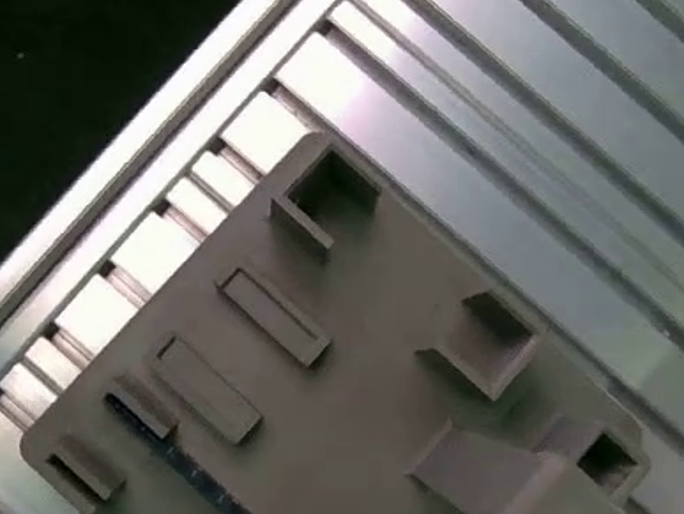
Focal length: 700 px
Please determine how far apart the grey fixture plate at pixel (387, 408) and the spot at (241, 156) are.
[A] 31 cm
[B] 21 cm
[C] 14 cm
[D] 45 cm
Answer: [C] 14 cm
Could you estimate how far the grey fixture plate at pixel (387, 408) is from the camera?
[A] 32 cm
[B] 17 cm
Answer: [A] 32 cm
Distance of the spot at (101, 461) from camera < 70 cm?
[A] Yes
[B] No
Answer: [A] Yes
Can you tell how far the spot at (25, 456) is from the camera?
[A] 30 cm
[B] 20 cm
Answer: [A] 30 cm
Could you estimate how far the spot at (39, 241) is from the camera?
[A] 70 cm
[B] 48 cm
[C] 104 cm
[D] 32 cm
Answer: [D] 32 cm
